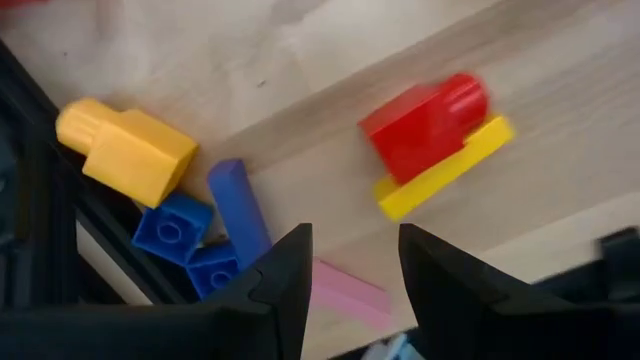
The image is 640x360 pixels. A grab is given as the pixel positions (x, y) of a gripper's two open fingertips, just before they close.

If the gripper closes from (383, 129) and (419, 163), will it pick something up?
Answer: No

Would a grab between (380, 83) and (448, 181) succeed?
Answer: Yes

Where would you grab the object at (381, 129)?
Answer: [[374, 75], [453, 187]]

